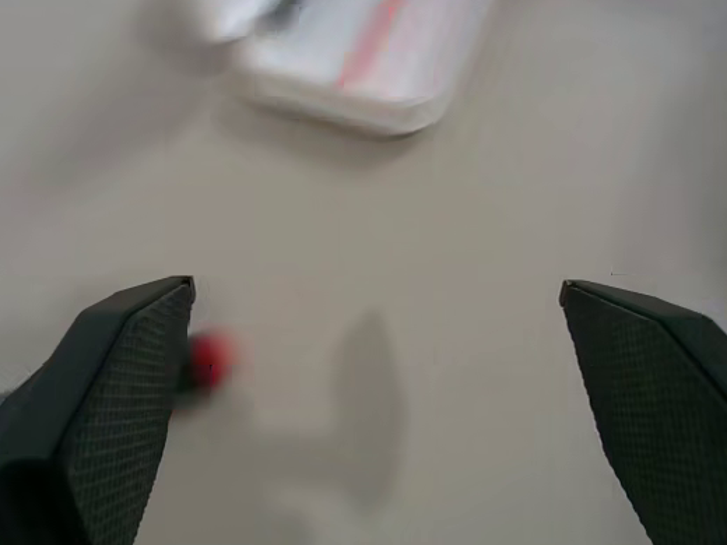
At what distance from the camera does pixel (158, 375) appear?
=> 3.2in
Checking: how far is pixel (337, 71) from pixel (624, 383)?
=> 7.4in
the depth at pixel (337, 71)?
=> 9.2in
Give me the depth of pixel (339, 130).
=> 8.9in
Judging by depth only, is pixel (624, 383) nearer to the viewer than pixel (450, 102)?
=> yes
Give the depth of pixel (158, 324) relative to the camera.
=> 3.2in
pixel (280, 17) further than 5in from cam
=> yes
